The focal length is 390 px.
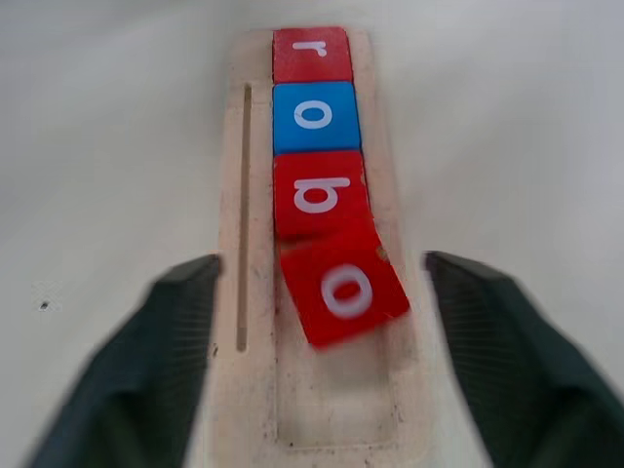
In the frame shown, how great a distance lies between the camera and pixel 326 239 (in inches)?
4.70

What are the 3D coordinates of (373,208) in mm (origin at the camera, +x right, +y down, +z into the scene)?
(24, -9, 139)

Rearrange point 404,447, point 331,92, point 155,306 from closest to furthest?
point 155,306 → point 404,447 → point 331,92

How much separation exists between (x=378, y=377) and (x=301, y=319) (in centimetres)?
2.9

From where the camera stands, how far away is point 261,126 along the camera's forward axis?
0.505 feet

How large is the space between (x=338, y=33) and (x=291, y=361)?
5.53 inches

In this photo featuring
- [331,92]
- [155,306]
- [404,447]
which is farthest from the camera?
[331,92]

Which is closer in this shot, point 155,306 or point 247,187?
point 155,306

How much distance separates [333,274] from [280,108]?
0.07 meters

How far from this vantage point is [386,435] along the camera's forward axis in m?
0.11

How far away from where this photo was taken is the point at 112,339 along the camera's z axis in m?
0.07

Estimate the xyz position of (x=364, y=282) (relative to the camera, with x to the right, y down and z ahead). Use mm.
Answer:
(16, 14, 111)

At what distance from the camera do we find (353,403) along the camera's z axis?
0.11 metres

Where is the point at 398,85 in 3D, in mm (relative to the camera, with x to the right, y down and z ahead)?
(41, -67, 173)

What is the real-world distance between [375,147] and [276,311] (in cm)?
7.4

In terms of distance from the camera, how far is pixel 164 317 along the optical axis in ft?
0.22

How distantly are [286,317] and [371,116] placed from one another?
8.8 centimetres

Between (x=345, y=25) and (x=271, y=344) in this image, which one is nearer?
(x=271, y=344)

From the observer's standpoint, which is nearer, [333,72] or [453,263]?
[453,263]

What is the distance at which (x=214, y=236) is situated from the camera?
0.14 meters

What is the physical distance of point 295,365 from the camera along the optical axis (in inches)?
4.58

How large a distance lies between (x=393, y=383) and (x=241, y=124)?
0.11m

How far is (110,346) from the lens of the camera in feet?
0.22
